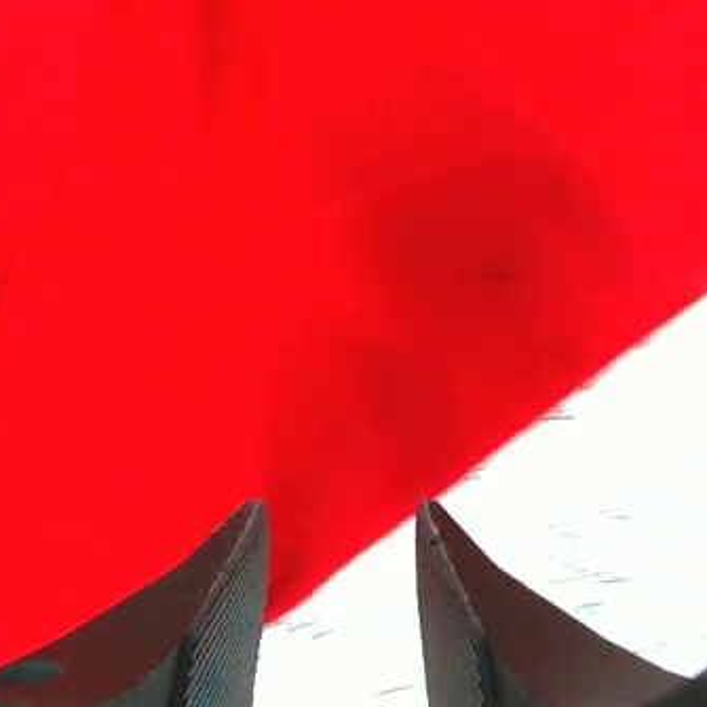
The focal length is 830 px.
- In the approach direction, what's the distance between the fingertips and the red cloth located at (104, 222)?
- Approximately 8.1 centimetres
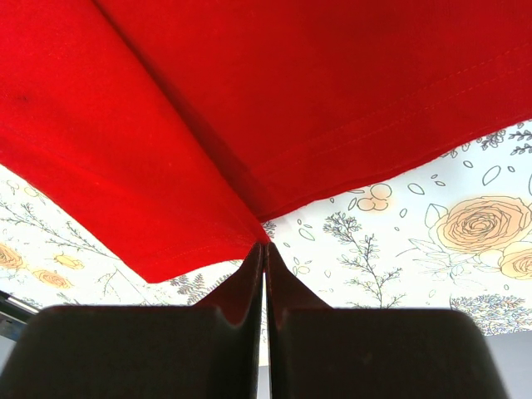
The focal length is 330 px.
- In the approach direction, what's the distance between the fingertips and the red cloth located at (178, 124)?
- Approximately 2.4 centimetres
